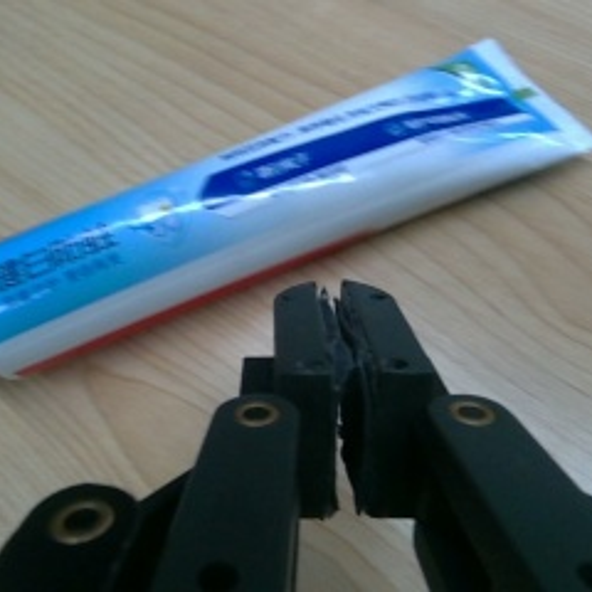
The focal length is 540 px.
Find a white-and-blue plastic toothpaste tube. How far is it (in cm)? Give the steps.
Position in the image: (452, 129)
Edge pixels: (207, 159), (254, 276)
Size in pixels = sqrt((254 - 207)**2 + (276 - 159)**2) = 126 px
True size ~ 3.5 cm
Depth = focal length * true size / size in pixels = 540 * 3.5 / 126 = 15.0 cm
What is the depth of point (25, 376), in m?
0.149
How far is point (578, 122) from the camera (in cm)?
18.1
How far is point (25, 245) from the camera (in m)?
0.140
